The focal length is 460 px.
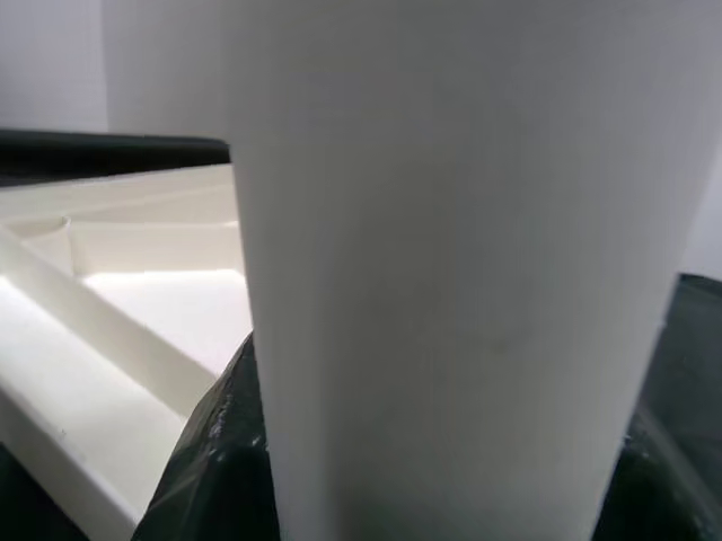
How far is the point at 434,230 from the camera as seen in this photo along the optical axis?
4.9 cm

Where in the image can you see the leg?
[451,282]

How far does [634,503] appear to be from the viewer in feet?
0.193

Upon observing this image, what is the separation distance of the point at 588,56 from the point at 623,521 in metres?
0.057

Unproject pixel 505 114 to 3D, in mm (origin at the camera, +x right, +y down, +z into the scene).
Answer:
(14, -15, 45)

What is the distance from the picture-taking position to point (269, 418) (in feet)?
0.197

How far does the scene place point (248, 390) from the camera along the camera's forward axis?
6.5 centimetres

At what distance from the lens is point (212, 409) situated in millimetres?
63

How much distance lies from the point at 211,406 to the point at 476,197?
0.150 feet

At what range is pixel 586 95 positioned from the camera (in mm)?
46

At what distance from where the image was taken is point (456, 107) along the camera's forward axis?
4.4 cm

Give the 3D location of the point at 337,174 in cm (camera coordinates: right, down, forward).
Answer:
(-0.3, -1.0, 4.9)

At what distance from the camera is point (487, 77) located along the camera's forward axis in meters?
0.043

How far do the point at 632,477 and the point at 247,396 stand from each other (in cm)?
5.2
